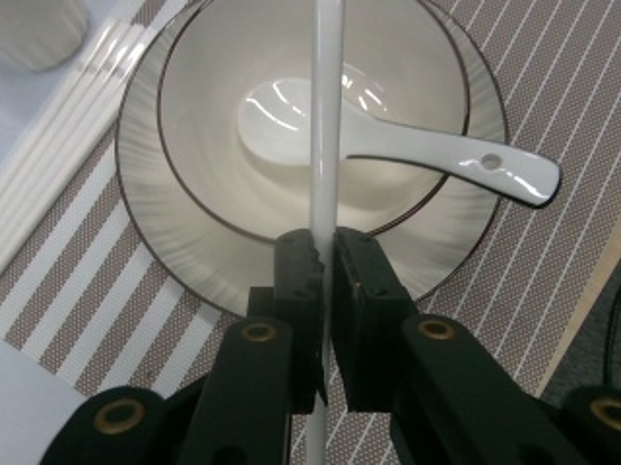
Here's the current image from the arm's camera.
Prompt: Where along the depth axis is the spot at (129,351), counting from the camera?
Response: The camera is 205 mm from the spot at (129,351).

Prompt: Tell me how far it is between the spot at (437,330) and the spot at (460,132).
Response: 104 mm or so.

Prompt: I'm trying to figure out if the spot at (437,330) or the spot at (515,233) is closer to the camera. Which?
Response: That's the spot at (437,330).

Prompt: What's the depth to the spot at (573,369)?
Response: I'd say 842 mm.

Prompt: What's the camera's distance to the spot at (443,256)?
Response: It's about 195 mm away.

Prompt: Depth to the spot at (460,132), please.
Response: It's 155 mm away.

